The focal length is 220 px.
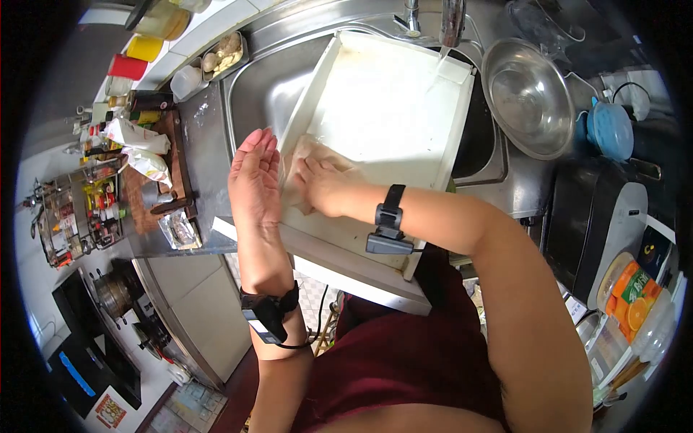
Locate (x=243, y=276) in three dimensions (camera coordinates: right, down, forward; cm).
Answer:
(-14.1, 6.9, 25.1)

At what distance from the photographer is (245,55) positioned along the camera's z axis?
37.4 cm

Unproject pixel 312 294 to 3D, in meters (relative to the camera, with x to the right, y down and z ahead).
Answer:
(-0.301, 0.519, 1.513)

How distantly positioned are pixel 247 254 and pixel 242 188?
0.252ft

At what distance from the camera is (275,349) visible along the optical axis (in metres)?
0.267

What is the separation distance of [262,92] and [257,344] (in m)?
0.662

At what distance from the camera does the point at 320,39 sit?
392 millimetres

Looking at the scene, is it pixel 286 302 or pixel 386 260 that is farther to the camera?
pixel 386 260

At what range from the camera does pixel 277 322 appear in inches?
9.30

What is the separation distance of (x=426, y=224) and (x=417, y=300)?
0.334 ft

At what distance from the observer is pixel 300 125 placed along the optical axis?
0.413m

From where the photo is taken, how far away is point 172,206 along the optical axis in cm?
51.8

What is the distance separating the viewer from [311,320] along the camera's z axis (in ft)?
5.099

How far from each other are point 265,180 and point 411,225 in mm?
206

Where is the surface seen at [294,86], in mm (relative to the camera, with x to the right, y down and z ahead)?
(-185, -419, 579)

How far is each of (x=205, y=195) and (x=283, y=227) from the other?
302 mm

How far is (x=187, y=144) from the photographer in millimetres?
484

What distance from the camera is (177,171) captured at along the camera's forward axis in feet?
1.556

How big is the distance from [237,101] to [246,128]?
0.099 metres
